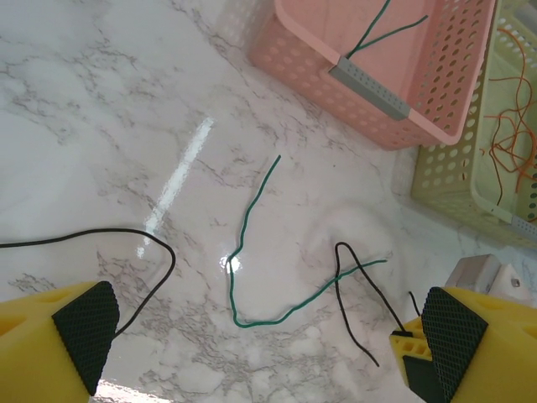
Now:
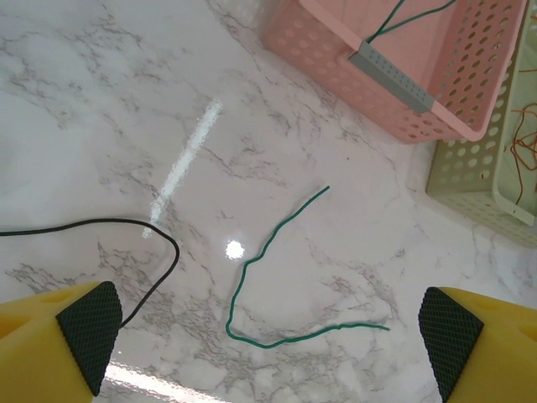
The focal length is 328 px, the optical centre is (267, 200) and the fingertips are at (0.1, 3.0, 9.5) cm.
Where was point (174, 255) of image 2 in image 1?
[170, 262]
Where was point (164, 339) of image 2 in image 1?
[162, 344]
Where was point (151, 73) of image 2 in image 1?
[145, 91]
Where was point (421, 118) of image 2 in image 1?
[400, 125]
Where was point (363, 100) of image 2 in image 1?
[346, 110]
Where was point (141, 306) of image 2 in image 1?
[139, 311]
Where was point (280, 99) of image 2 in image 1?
[268, 112]
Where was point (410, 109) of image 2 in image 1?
[389, 117]
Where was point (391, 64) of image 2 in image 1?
[368, 76]
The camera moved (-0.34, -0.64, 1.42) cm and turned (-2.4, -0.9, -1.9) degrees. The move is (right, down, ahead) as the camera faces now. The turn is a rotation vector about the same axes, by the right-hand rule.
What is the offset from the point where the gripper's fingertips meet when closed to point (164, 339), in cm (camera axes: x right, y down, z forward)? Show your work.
Match in image 1: (162, 344)
Lens distortion: small
Corrected for the turn = (162, 344) rotated by (2.4, 0.9, 1.9) degrees = (165, 324)
Parallax in y = 324 - 339 = -15 px
Pixels from centre = 324 - 200 = 124 px
Depth = (focal length * move down - pixels from centre * move ahead) / parallax = (328 * (-0.64) - 124 * 1.42) / (-15) = (-209.92 - 176.08) / (-15) = -386 / (-15) = 25.7 cm
Right of the camera = (x - centre x) * depth / focal length = (164 - 267) * 25.7 / 328 = -8.1 cm
Down from the camera = (y - centre y) * depth / focal length = (339 - 200) * 25.7 / 328 = 10.9 cm
From the fingertips = (right, down, depth) - fingertips = (-8.1, 10.9, 25.7) - (0.1, 3.0, 9.5) = (-8.2, 7.9, 16.2) cm
Would the fingertips close on that exact spot? no
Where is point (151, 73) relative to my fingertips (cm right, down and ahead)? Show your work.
Match in image 1: (145, 91)
Lens distortion: small
Corrected for the turn = (145, 91) rotated by (2.4, 0.9, 1.9) degrees = (153, 72)
Parallax in x = 153 - 151 = 2 px, too small to triangulate
Depth: about 25.9 cm
Right of the camera = (x - centre x) * depth / focal length = (151 - 267) * 25.9 / 328 = -9.2 cm
Down from the camera = (y - centre y) * depth / focal length = (73 - 200) * 25.9 / 328 = -10.0 cm
From the fingertips = (right, down, depth) - fingertips = (-9.2, -10.0, 25.9) - (0.1, 3.0, 9.5) = (-9.3, -13.0, 16.4) cm
Would the fingertips close on that exact spot? no
